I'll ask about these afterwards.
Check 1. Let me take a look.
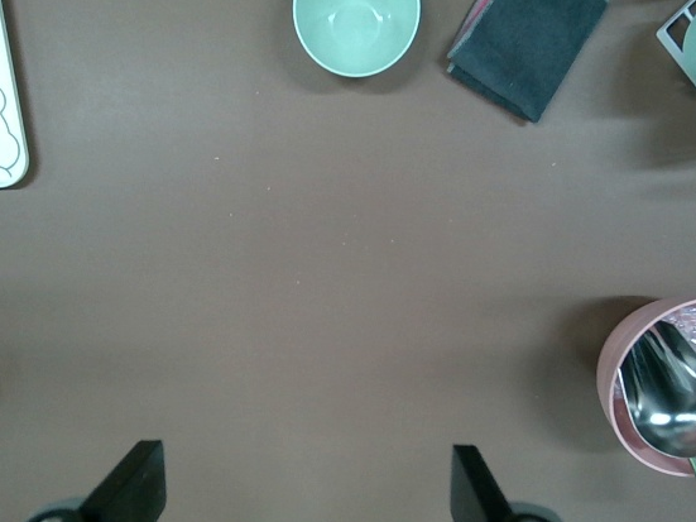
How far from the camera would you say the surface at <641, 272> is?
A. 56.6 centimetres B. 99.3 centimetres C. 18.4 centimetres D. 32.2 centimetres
A
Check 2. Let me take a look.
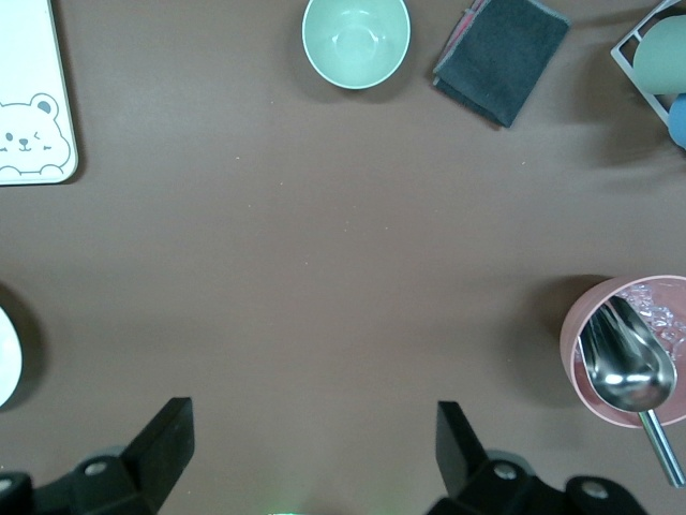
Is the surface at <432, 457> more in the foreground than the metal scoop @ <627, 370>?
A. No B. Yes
A
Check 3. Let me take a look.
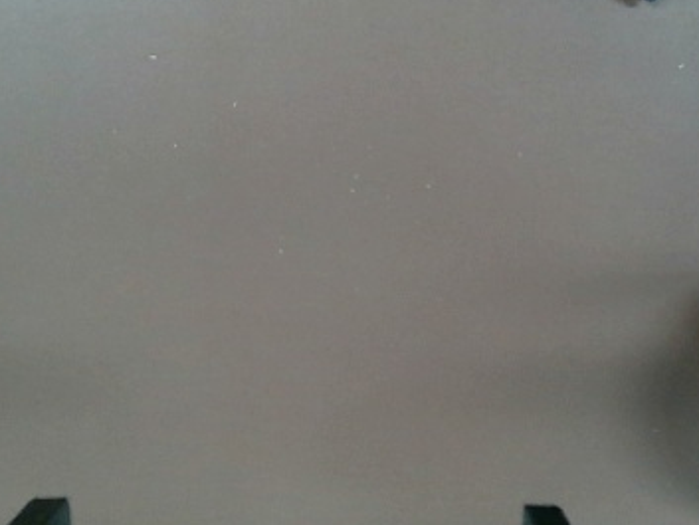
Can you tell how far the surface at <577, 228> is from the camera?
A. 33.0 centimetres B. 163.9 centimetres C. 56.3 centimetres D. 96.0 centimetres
C
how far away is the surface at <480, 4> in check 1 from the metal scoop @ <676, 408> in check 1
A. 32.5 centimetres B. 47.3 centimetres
B
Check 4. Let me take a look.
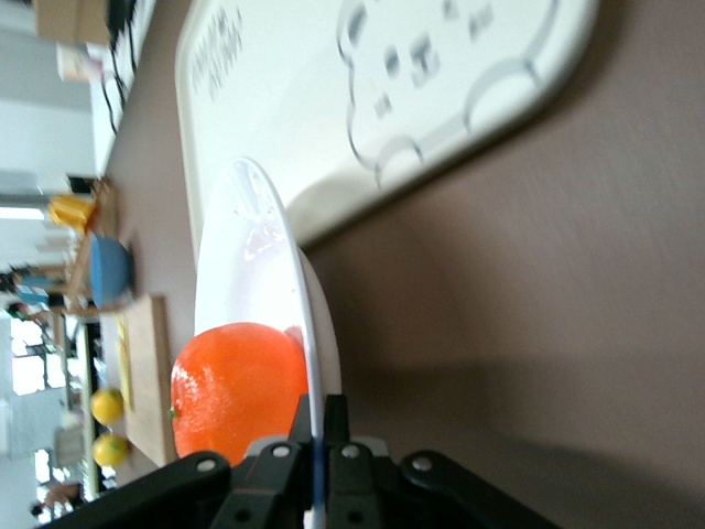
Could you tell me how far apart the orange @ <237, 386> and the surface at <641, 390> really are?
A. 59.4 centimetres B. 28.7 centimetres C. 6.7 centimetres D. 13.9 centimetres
D
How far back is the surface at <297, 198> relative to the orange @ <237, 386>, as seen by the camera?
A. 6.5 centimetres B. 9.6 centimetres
B
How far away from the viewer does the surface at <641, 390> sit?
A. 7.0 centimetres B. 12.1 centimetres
B
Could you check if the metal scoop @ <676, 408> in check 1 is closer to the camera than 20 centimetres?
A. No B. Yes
A
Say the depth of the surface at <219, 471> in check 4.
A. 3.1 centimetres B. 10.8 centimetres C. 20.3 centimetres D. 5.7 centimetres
B
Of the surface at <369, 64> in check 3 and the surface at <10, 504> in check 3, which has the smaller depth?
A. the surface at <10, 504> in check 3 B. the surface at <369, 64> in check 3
B
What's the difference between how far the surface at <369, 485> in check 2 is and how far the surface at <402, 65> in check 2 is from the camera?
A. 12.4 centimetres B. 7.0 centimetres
A
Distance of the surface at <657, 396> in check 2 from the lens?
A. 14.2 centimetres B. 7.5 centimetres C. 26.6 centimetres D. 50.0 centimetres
D
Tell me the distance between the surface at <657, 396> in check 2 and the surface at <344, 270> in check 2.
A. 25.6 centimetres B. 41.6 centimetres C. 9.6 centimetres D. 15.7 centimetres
B
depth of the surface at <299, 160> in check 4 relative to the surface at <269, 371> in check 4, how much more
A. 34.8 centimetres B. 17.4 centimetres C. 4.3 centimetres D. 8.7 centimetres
D
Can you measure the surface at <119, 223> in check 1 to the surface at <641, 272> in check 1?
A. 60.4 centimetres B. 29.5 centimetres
A
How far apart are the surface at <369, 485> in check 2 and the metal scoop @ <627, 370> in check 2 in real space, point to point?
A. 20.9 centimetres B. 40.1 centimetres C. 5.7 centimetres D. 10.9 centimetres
B
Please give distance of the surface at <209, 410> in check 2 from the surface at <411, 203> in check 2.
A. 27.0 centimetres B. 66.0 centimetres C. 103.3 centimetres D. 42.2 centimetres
D
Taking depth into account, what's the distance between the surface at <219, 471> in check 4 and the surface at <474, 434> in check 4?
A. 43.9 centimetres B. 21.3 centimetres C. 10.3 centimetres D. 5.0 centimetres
C
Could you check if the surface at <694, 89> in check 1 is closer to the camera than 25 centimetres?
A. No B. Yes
A
